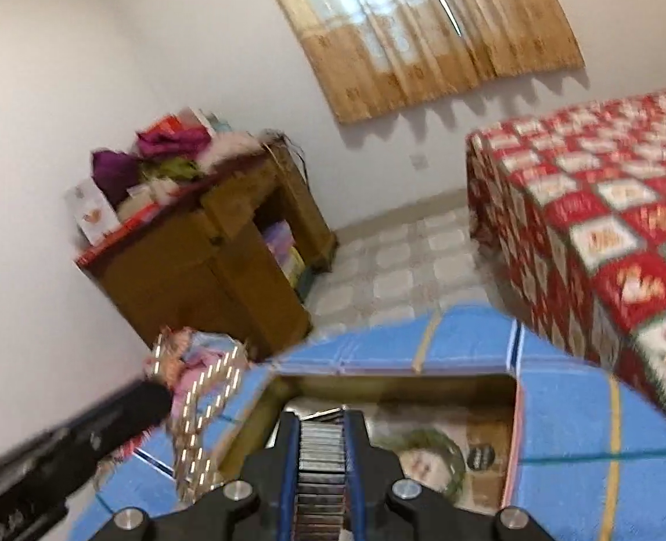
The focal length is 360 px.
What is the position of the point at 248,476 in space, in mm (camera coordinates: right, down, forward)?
(-22, 52, 78)

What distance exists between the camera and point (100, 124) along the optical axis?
4.544ft

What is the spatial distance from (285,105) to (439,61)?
883 millimetres

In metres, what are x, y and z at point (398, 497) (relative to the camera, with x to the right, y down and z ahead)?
(0.016, 0.051, 0.069)

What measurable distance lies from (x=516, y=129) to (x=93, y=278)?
155.7 cm

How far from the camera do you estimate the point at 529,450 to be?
0.552 feet

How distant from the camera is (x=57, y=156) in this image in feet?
3.683

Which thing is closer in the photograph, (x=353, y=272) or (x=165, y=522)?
(x=165, y=522)

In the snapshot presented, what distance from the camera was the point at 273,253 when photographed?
1.497 meters

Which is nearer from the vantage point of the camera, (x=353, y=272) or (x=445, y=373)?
(x=445, y=373)

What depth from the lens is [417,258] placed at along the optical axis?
5.656 ft

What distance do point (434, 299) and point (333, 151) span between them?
1.087 metres

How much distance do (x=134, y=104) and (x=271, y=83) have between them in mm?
781

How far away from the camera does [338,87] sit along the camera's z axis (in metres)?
1.757

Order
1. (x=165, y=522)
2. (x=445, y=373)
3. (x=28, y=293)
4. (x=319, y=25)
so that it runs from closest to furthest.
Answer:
1. (x=165, y=522)
2. (x=445, y=373)
3. (x=28, y=293)
4. (x=319, y=25)

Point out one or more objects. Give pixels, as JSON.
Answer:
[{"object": "metal watch band", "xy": [320, 487]}, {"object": "green bracelet", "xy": [430, 462]}]

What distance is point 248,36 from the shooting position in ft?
5.518

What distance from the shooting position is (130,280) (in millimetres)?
1169
